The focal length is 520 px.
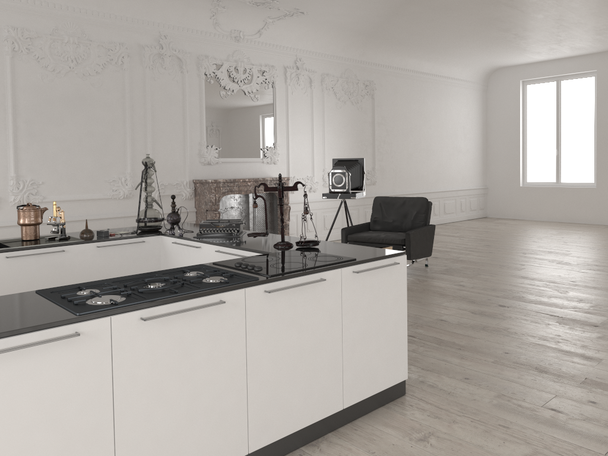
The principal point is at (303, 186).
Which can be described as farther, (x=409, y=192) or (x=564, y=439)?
(x=409, y=192)

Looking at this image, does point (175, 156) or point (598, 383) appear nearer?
point (598, 383)

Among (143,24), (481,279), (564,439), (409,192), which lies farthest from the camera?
(409,192)

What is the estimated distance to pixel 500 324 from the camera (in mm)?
4601

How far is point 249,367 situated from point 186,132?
5.75m

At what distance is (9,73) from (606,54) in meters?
11.6

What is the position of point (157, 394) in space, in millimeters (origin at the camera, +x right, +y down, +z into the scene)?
(-583, 831, 2093)

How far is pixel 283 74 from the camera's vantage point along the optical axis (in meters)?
8.99

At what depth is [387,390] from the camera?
311cm

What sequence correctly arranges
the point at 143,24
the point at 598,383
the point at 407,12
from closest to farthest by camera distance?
the point at 598,383 < the point at 143,24 < the point at 407,12

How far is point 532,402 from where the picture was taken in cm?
309

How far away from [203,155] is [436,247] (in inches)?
163

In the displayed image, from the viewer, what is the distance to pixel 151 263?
4257 millimetres

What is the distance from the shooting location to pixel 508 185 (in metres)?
13.3

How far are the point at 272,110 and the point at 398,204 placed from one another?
284cm

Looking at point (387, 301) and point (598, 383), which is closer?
point (387, 301)

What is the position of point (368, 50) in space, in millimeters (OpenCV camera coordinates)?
(1265, -2656, 10307)

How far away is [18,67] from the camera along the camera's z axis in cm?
622

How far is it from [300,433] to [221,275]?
35.2 inches

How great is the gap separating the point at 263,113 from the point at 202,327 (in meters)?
6.73

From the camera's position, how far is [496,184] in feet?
44.4

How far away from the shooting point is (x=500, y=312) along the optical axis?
497 centimetres

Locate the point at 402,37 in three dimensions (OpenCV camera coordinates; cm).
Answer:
(185, -281, 990)
